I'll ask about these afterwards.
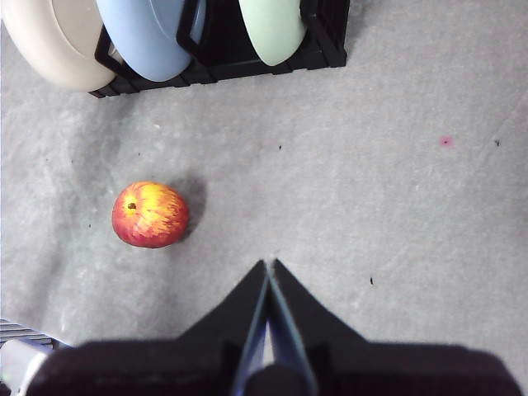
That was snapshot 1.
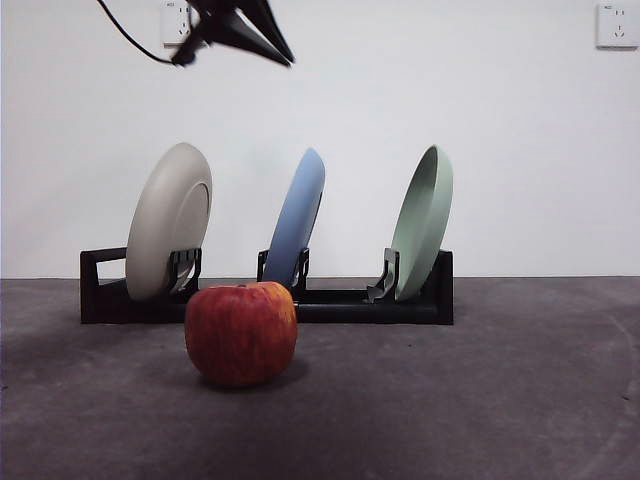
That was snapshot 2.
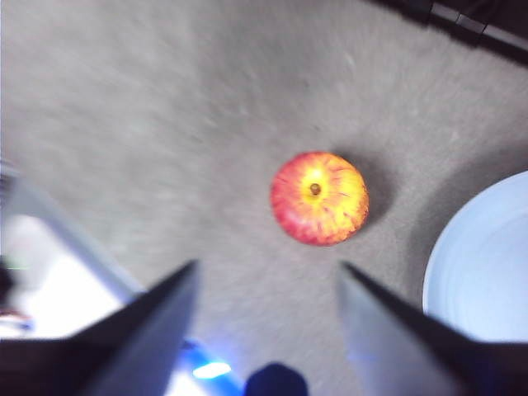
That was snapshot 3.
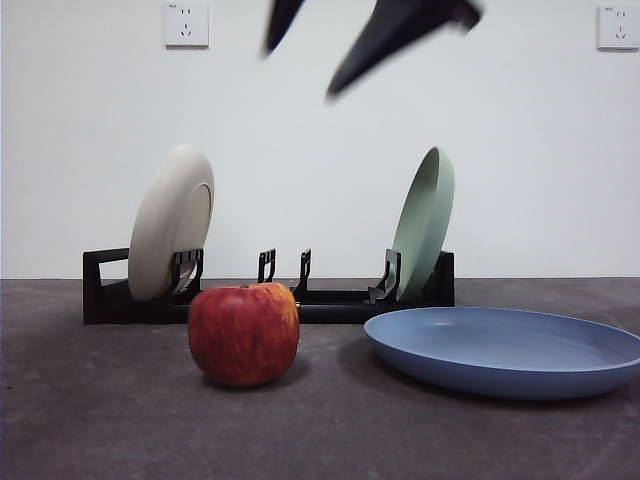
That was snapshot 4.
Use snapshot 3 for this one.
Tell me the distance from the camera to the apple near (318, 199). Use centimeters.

26.2 centimetres

